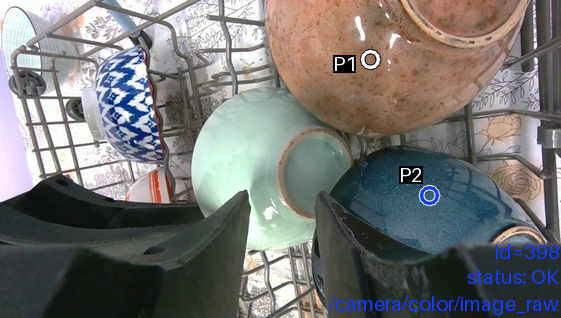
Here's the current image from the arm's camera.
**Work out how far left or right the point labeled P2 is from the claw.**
About 6.7 cm right, I think.

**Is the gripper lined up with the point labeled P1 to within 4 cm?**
No

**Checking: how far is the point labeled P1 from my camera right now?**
The depth is 11.4 cm.

